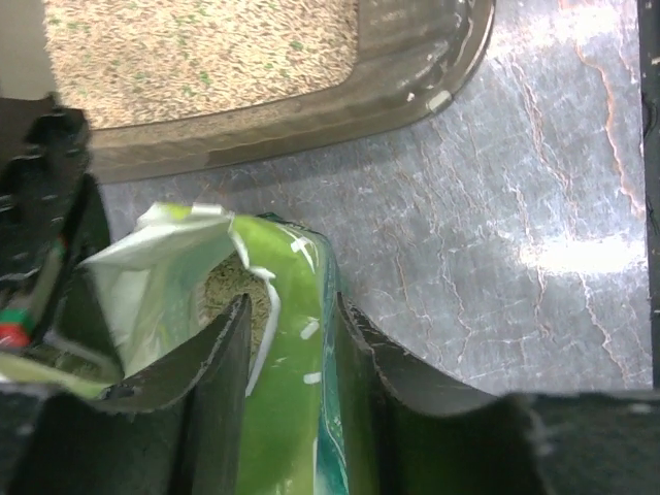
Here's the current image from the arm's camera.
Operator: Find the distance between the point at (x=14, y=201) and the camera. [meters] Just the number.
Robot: 0.103
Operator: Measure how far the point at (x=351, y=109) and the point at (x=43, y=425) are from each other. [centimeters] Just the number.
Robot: 23.7
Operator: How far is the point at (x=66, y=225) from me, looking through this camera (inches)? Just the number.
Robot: 4.7
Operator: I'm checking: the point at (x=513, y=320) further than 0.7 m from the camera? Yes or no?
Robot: no
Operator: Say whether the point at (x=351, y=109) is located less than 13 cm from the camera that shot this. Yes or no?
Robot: no
